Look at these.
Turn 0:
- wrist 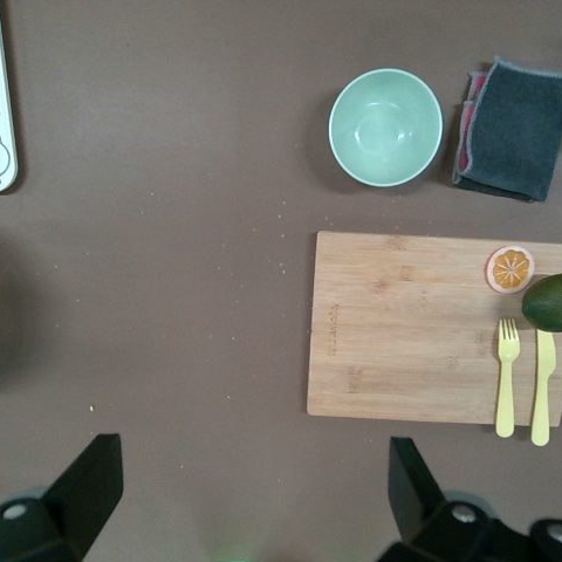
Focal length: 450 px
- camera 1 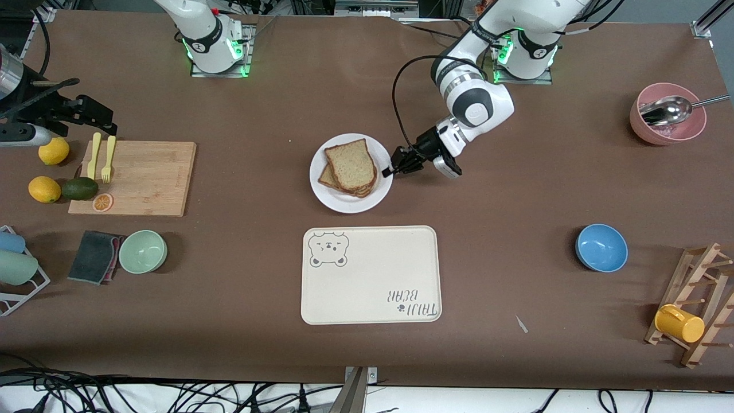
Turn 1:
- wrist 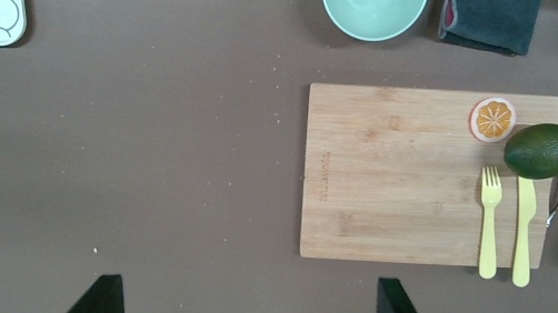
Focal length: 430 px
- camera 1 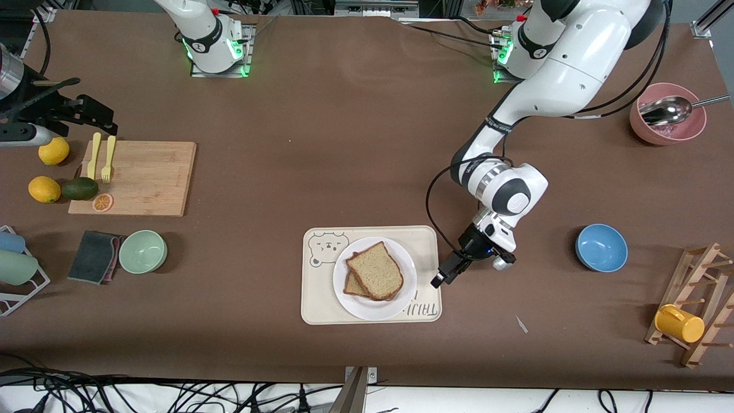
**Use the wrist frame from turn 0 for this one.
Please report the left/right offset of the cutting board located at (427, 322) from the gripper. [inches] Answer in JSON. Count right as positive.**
{"right_in": 7}

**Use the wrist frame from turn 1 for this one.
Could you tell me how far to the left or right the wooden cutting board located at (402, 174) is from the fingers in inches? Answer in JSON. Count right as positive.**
{"right_in": 7}

